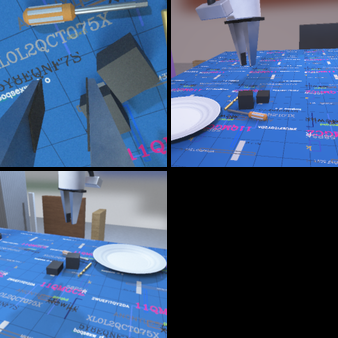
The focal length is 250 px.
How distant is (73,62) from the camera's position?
23.8cm

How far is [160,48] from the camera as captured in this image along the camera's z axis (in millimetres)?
228

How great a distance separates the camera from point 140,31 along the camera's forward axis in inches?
8.71

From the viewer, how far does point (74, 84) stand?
0.822 ft

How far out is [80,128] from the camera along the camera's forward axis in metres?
0.28

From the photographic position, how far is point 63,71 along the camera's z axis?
244mm

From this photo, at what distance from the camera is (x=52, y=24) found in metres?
0.22

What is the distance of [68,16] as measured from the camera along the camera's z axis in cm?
20.2
